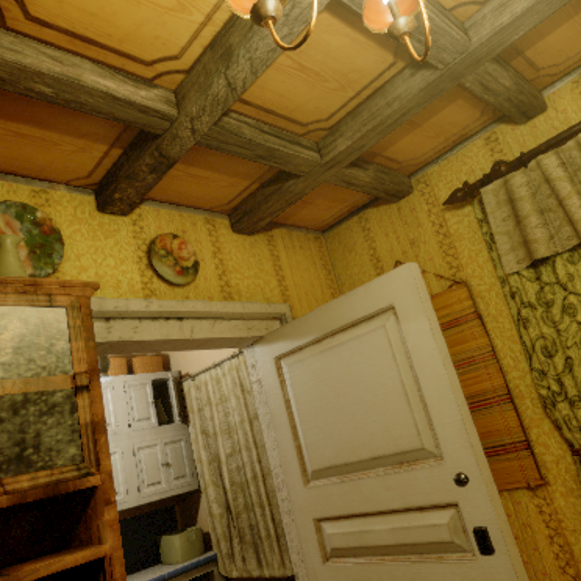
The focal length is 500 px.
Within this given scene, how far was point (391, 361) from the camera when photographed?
2.25 m

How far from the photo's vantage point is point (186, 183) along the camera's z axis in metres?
2.65

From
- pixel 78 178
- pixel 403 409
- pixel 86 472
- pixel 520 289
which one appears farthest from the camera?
pixel 520 289

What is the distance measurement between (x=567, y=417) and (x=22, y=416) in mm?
2322

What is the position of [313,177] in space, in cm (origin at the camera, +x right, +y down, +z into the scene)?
(12, -61, 267)

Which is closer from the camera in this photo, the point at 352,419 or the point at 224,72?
the point at 224,72

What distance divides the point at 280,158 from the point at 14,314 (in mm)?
1404

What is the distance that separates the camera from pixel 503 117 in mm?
2802

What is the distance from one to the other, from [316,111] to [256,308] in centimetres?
111

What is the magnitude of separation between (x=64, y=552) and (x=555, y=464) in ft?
7.45

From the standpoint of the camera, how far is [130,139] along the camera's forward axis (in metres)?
2.21

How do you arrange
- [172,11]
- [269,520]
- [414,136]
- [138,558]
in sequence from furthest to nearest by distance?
[138,558] > [269,520] > [414,136] > [172,11]

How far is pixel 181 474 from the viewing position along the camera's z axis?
14.9ft

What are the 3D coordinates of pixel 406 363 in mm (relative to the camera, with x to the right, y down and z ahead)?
(509, 319, 2209)

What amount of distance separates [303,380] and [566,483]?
1393 millimetres

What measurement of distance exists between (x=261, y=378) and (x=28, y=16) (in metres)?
1.99

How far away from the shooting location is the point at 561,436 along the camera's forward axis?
99.9 inches

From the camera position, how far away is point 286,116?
2.33 metres

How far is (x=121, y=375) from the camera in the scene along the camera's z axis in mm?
4512

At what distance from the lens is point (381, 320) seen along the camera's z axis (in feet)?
7.55

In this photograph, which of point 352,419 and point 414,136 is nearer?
point 352,419

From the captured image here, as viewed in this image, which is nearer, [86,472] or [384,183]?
[86,472]

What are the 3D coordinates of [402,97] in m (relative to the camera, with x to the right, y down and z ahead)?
(0.50, -0.86, 2.24)
